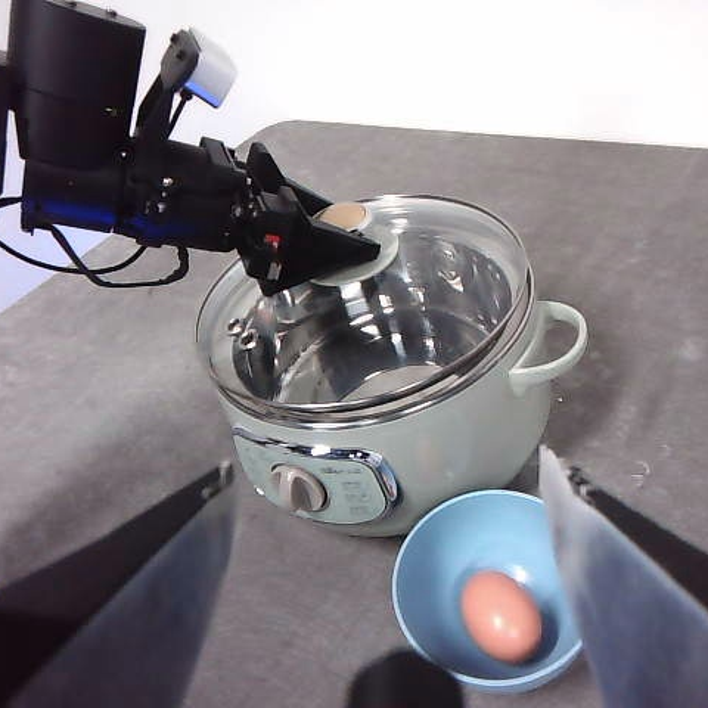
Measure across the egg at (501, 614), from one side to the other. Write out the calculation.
Physical span ≈ 4.3 cm
Edges: (475, 641), (526, 590)
Span in pixels = √((526 - 475)² + (641 - 590)²) = 72 px
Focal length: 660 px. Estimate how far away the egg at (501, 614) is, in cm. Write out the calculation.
Depth = focal length × physical span / span in pixels = 660 × 4.3 / 72 = 39.4 cm
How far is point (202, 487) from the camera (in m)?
0.114
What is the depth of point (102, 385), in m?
0.681
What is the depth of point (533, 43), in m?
0.807
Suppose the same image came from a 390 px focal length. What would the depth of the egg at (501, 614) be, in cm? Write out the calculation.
Depth = focal length × physical span / span in pixels = 390 × 4.3 / 72 = 23.3 cm
